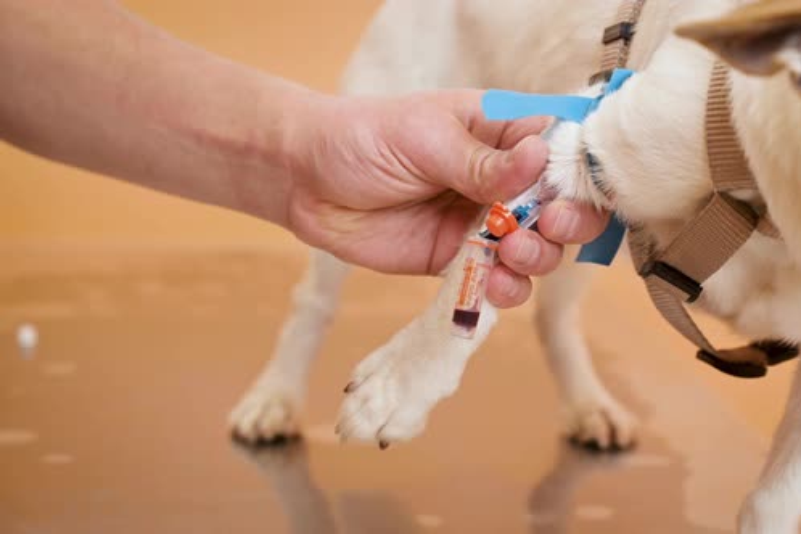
How far are the spot at (113, 398) and the harness buckle located at (673, 279) from each other in centimetres? Use a full sentence.
The vector from the spot at (113, 398) to the harness buckle located at (673, 279) has a length of 43.9 centimetres.
How far are the spot at (214, 398) and the tan harness strap located at (710, 245) from each other in centimetres? Use a full sentence.
The vector from the spot at (214, 398) to the tan harness strap located at (710, 245) has a length of 44.5 centimetres.
How far are the spot at (39, 139) and the spot at (711, 435) from each other in centimetres? Use a full sentence.
The vector from the spot at (39, 139) to the spot at (711, 435) has a length of 42.7 centimetres.
How much distance separates the camera from the spot at (39, 139) in centimetres? Use a full sentence.
The camera sees the spot at (39, 139) at a depth of 79.0 centimetres.
Work out how far the harness buckle located at (673, 279) is from the camera's viewpoint. Report lengths in centimetres. Use a full sentence.
From where the picture was taken, the harness buckle located at (673, 279) is about 66.5 centimetres away.
Is the spot at (113, 398) nearer the camera than the tan harness strap located at (710, 245) is? Write 1 for yes and 0 for no.
0
